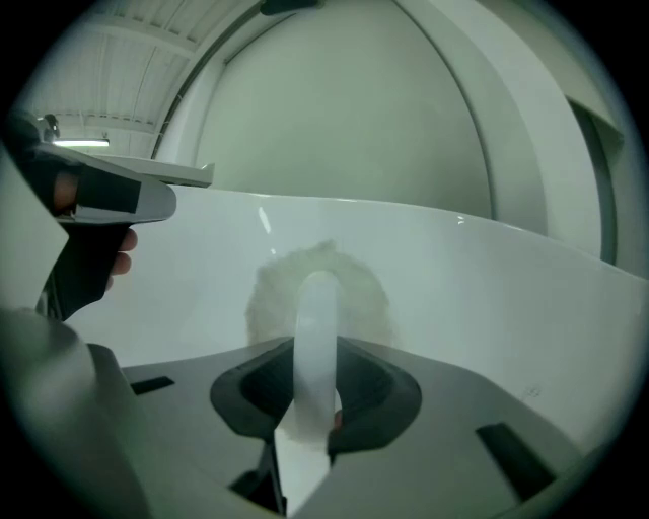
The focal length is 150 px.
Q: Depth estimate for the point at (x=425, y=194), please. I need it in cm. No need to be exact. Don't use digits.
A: Thirty-three centimetres.
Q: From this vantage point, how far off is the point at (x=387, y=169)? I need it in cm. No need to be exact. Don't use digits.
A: Thirty-six centimetres.
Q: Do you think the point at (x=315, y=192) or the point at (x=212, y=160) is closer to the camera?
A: The point at (x=315, y=192).
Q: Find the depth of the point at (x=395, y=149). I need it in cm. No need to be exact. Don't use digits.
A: Thirty-four centimetres.
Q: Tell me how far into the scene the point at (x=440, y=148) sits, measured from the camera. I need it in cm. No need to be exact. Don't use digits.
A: Twenty-nine centimetres.
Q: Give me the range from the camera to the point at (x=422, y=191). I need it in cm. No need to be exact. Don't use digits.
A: Thirty-three centimetres.
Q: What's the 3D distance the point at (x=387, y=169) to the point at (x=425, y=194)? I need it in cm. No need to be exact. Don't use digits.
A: Twelve centimetres.
